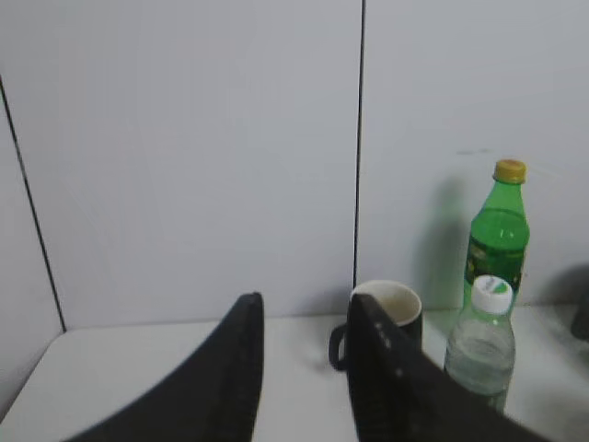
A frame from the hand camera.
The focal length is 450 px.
point 385,180 camera depth (centimetres) = 55.0
estimated 3D distance, point 532,53 to point 279,56 (centimetres) = 27.7
point 375,110 distance to camera (centimetres) = 51.4
camera distance difference point 171,334 vs point 279,56 (centimetres) = 11.0
point 532,53 camera range (centimetres) = 50.1
point 430,98 depth value (centimetres) = 51.2
Euclidean distance point 385,180 to point 375,110 (centimetres) = 8.7
dist point 171,334 to point 49,283 (centimetres) = 16.4
